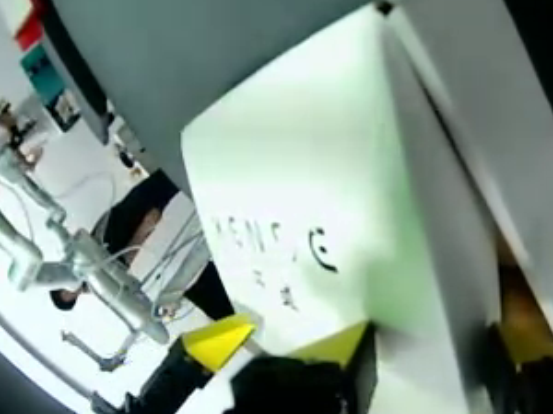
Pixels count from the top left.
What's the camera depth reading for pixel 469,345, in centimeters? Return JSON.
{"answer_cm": 9.1}
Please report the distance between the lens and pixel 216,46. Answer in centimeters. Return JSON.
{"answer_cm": 21.5}
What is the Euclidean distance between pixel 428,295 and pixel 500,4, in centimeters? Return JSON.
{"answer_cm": 7.8}
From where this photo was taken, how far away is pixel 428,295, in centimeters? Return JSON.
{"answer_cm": 8.8}
